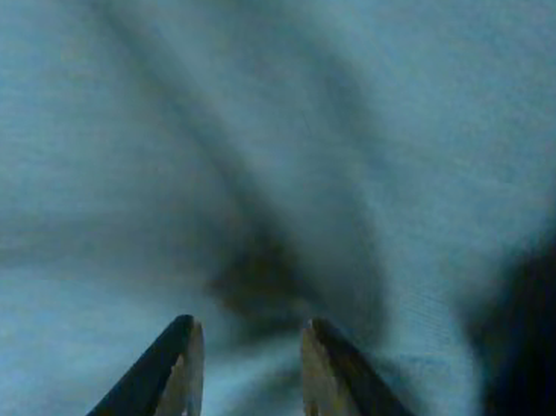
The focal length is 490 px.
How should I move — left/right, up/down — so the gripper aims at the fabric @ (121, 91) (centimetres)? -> left: 2.5 cm / up: 4.4 cm
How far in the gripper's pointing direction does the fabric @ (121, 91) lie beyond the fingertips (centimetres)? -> 2.1 cm
